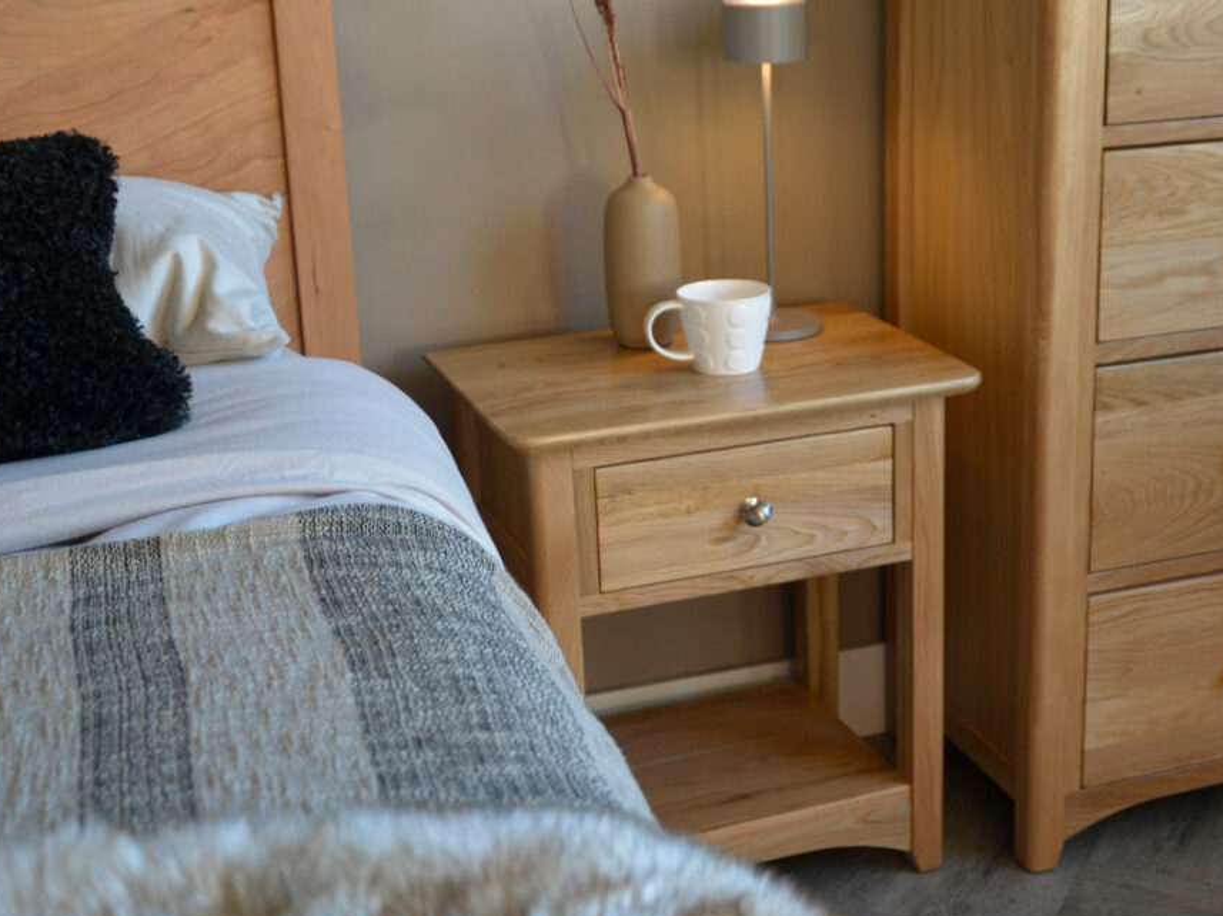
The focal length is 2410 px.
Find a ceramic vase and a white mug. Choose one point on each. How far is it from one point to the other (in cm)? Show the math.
Ceramic vase: pixel (640, 256), depth: about 280.4 cm
White mug: pixel (718, 324), depth: about 270.7 cm
Offset in the image plane: about 12.9 cm
Depth offset = 280.4 - 270.7 = 9.7 cm
Straight-line distance = sqrt(offset in the image plane^2 + depth offset^2) = sqrt(12.9^2 + 9.7^2) = 16.1 cm
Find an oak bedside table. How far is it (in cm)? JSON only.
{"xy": [735, 521], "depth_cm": 269.0}
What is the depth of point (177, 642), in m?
1.892
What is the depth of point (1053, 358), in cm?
274.4
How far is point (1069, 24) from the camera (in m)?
2.627
